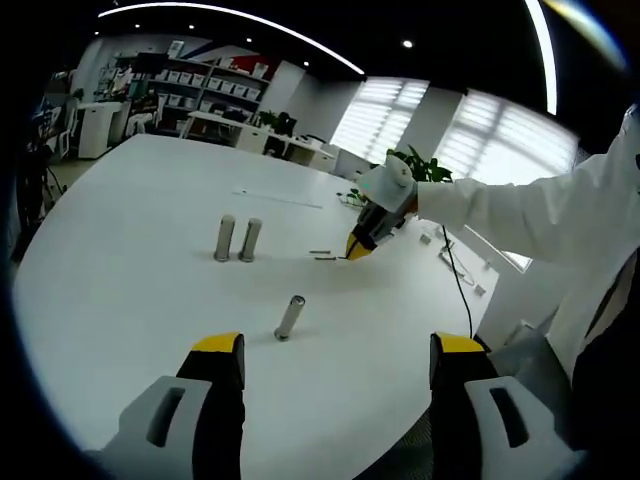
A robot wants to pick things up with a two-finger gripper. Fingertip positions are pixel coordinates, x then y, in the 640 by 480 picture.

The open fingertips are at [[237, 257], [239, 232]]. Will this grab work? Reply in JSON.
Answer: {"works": false, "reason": "blocked"}

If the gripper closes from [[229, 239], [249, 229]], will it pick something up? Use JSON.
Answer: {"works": false, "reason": "slips"}

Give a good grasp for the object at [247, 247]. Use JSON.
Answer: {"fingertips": [[241, 245], [261, 235]]}

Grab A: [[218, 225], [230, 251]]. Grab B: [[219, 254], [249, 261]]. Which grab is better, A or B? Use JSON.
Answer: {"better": "A", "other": "misses"}

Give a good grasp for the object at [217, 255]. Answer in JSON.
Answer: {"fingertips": [[211, 235], [238, 241]]}

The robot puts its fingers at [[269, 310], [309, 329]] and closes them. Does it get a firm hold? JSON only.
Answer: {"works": true}

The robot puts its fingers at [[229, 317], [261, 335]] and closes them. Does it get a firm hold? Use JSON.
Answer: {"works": false, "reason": "misses"}

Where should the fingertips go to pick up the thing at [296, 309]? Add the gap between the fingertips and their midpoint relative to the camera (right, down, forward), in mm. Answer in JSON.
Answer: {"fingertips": [[274, 311], [304, 326]], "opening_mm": 35, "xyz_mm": [-46, 78, 208]}

